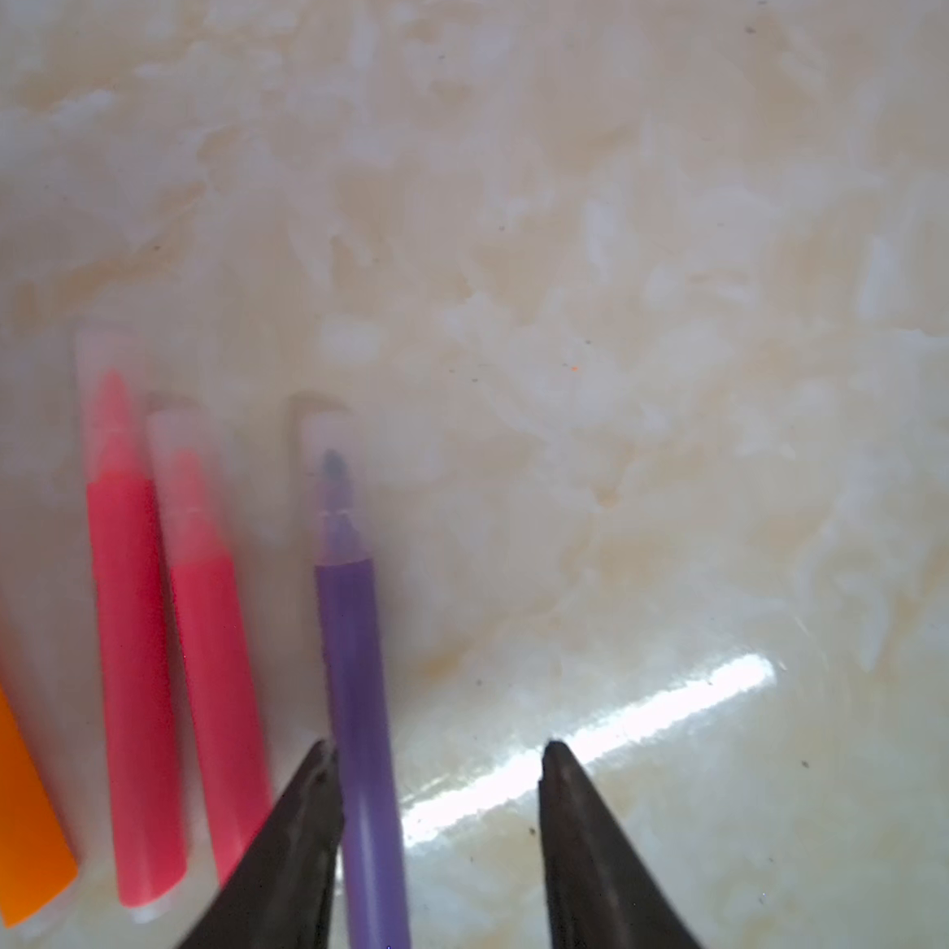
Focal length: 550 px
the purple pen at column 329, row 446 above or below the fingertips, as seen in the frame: above
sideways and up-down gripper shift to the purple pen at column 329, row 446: left: 2.7 cm / up: 2.4 cm
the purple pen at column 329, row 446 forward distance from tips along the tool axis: 7.4 cm
